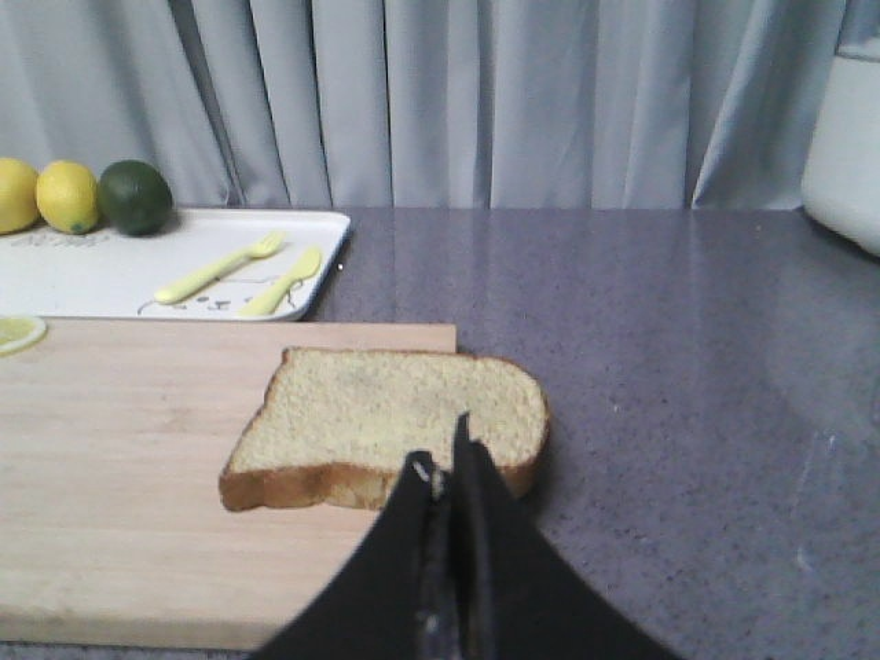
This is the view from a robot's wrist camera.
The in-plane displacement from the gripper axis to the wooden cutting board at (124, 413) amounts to 16.8 centimetres to the left and 10.3 centimetres down.
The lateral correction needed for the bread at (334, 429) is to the left.
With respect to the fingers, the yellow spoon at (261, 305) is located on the left.
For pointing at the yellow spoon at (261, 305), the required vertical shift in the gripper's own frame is down.
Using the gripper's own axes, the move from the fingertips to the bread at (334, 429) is 5.1 centimetres to the left, 8.9 centimetres down and 17.6 centimetres forward.
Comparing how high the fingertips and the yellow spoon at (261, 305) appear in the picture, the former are lower.
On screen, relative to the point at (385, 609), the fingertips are higher.
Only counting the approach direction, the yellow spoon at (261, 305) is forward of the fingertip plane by 37.7 centimetres.
